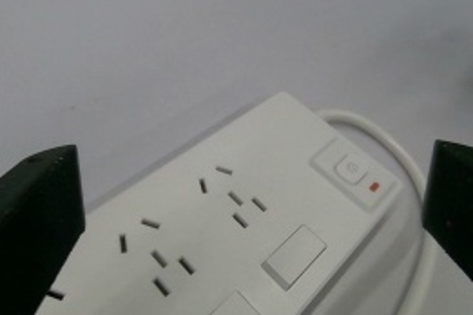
Prompt: The white square power button located at (352, 169) or the switch located at (290, 259), which one's closer?
Response: switch

